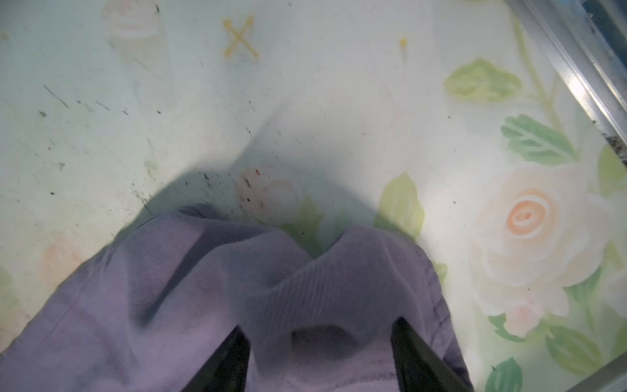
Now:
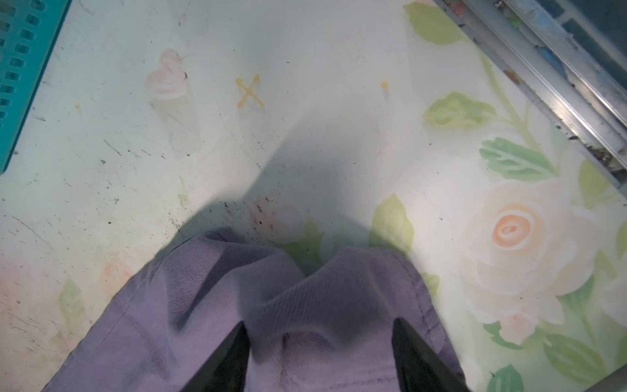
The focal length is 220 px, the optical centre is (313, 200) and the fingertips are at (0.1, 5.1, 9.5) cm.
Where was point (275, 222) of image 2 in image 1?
[266, 199]
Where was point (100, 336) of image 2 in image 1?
[41, 334]
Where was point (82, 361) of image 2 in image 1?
[16, 363]
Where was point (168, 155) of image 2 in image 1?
[132, 110]
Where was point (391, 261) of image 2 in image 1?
[404, 244]
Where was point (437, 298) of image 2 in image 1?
[444, 288]
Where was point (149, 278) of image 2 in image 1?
[105, 263]
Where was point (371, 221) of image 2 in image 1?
[378, 202]
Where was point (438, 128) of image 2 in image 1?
[459, 99]
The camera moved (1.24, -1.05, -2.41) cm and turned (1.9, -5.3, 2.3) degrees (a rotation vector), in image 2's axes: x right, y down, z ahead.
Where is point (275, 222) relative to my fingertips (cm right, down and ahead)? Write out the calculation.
Same point in image 1: (266, 199)
Lens distortion: small, but non-square pixels can throw off triangulation
Depth ≈ 17.4 cm
Right of the camera = (x − centre x) × depth / focal length = (275 − 313) × 17.4 / 220 = -3.0 cm
Down from the camera = (y − centre y) × depth / focal length = (222 − 200) × 17.4 / 220 = 1.7 cm
Offset = (right, down, depth) − fingertips = (-3.0, 1.7, 17.4) − (0.1, 5.1, 9.5) = (-3.1, -3.4, 7.9) cm
Between the fingers? no
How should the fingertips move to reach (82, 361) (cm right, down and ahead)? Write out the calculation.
Same point in image 1: (16, 363)
Lens distortion: small
With the camera's turn undone = (16, 363) rotated by (-1.9, 5.3, -2.3) degrees = (67, 367)
Disparity in x = 67 − 82 = -15 px
Pixels from centre = 67 − 313 = -246 px
Depth = (focal length × move right − pixels from centre × move ahead) / disparity = (220 × 1.24 − (-246) × (-2.41)) / (-15) = (272.8 − 592.86) / (-15) = -320.06 / (-15) = 21.3 cm
Right of the camera ≈ -22.5 cm
Down from the camera ≈ 14.6 cm
Offset = (right, down, depth) − fingertips = (-22.5, 14.6, 21.3) − (0.1, 5.1, 9.5) = (-22.6, 9.5, 11.8) cm
Between the fingers? no
